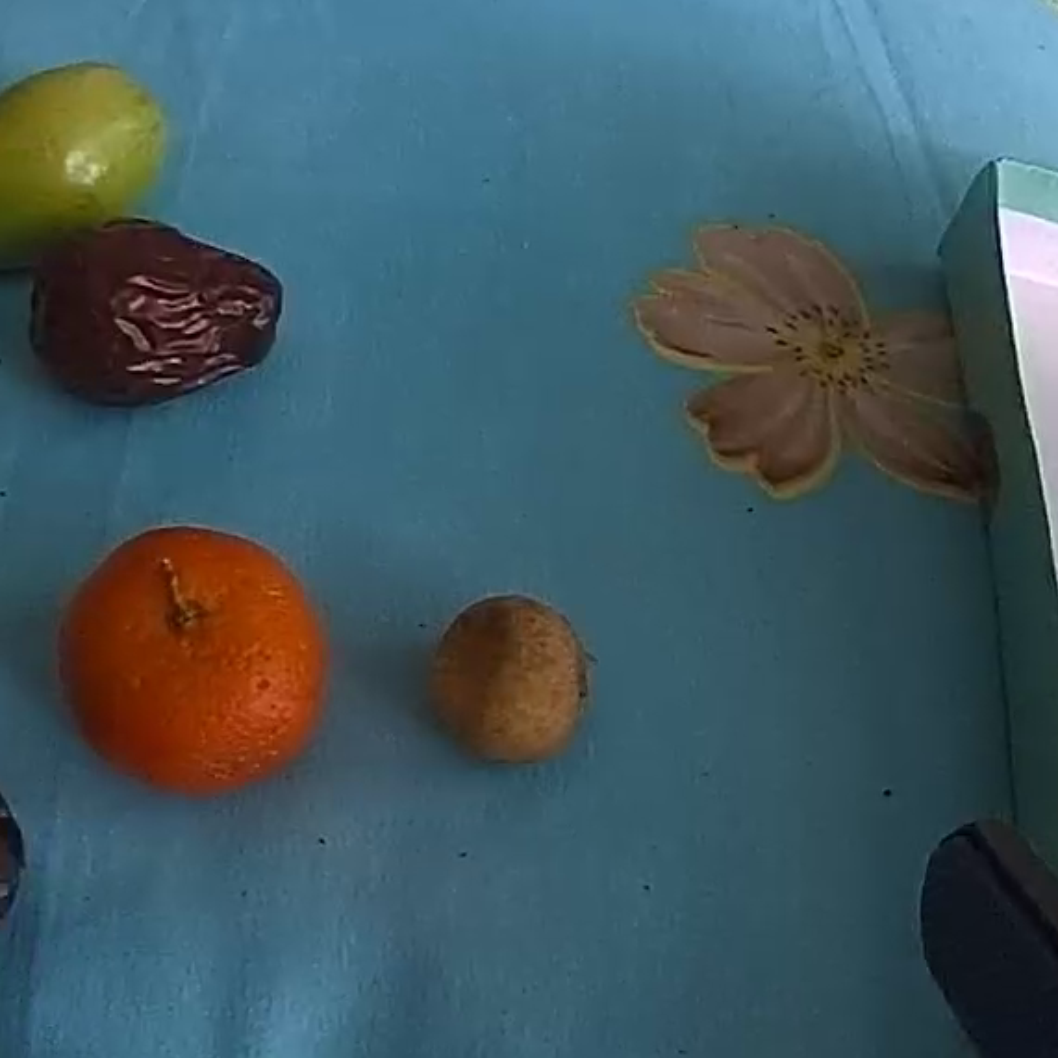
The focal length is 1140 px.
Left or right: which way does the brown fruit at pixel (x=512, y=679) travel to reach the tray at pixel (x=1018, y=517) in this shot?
right
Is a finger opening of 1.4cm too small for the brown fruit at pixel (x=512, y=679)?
yep
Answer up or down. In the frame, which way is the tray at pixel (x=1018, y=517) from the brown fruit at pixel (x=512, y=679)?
up
